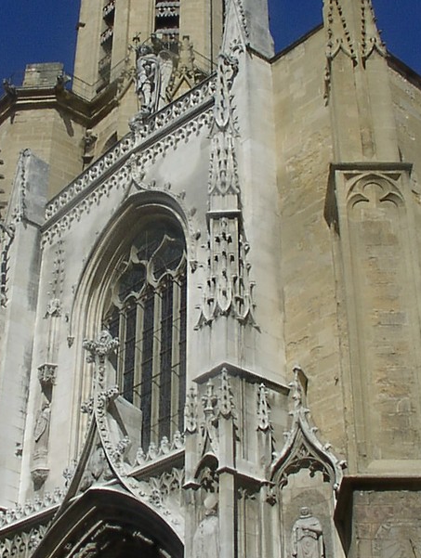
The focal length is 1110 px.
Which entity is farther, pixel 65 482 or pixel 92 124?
pixel 92 124

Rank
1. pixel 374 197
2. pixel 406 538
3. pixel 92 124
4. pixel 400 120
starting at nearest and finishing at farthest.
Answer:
pixel 406 538
pixel 374 197
pixel 400 120
pixel 92 124

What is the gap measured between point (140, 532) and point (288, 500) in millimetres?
2554

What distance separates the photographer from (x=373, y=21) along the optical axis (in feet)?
49.5

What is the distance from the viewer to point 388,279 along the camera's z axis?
1272cm

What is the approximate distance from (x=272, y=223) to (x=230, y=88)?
2495 mm

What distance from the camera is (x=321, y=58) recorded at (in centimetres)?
1622

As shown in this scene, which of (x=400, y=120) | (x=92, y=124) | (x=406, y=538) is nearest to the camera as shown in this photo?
(x=406, y=538)

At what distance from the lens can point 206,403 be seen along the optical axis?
13.5 m

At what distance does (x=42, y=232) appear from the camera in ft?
66.8

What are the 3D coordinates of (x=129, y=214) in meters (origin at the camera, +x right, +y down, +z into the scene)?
(-1.34, -1.07, 18.38)

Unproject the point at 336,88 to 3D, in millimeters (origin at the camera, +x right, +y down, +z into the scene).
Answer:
(1657, -2495, 14453)

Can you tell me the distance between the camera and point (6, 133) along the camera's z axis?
24.1 m

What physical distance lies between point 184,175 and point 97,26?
40.3ft

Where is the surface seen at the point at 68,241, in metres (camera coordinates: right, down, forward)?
(-2.51, -0.66, 19.56)

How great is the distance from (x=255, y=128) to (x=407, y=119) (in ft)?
7.26

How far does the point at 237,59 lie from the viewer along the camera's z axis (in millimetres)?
16993

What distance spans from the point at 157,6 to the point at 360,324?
17073 millimetres

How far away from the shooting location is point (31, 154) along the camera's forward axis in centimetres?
2129

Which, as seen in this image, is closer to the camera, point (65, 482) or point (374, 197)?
point (374, 197)

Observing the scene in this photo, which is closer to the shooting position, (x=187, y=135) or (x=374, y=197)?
(x=374, y=197)

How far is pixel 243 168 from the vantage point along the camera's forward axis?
15923 millimetres

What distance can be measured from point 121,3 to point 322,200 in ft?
46.7
